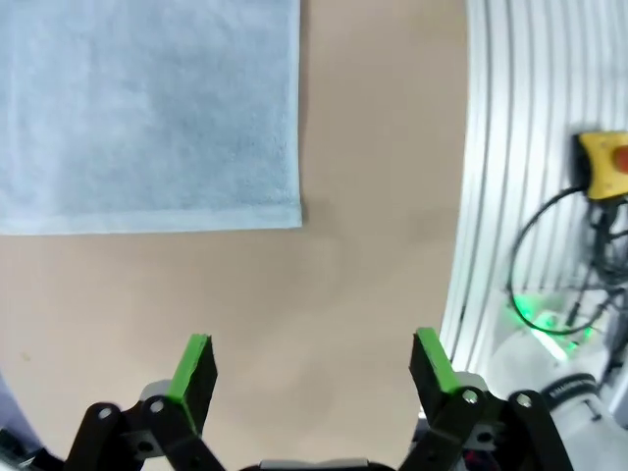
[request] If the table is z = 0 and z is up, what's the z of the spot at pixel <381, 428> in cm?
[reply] 0.0 centimetres
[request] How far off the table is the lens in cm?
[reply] 25.5 centimetres
